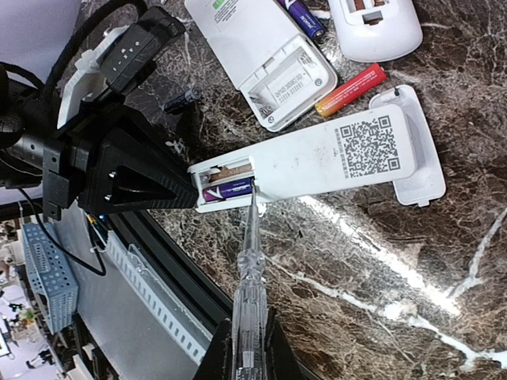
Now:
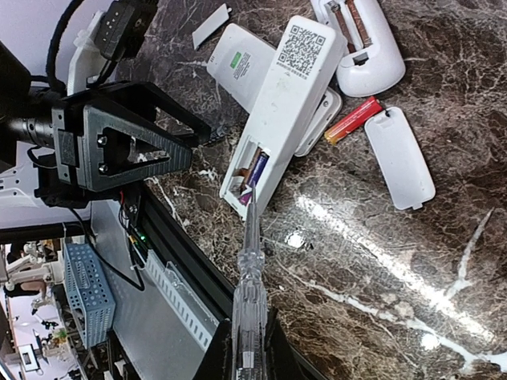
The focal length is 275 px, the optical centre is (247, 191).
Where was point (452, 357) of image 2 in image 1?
[454, 355]
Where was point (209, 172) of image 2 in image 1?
[175, 144]
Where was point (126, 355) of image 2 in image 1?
[93, 339]
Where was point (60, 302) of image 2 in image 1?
[24, 282]
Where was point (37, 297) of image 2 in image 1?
[1, 277]
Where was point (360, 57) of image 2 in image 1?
[372, 15]
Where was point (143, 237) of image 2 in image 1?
[101, 216]
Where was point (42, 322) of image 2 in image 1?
[9, 305]
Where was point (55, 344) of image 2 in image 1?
[23, 325]
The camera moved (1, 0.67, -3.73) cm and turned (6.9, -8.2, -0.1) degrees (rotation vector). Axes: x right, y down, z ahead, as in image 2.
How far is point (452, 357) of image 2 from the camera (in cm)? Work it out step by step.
Same point in image 1: (454, 355)
Lens distortion: too large to triangulate
Depth by eye ≈ 12.0 cm
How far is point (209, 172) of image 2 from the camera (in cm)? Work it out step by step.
Same point in image 1: (175, 144)
Lens distortion: small
With the camera's turn undone = (175, 144) rotated by (-6.9, 8.2, 0.1) degrees = (217, 178)
Shift in x = 217 − 209 = 8 px, too small to triangulate
Depth by eye ≈ 27.8 cm
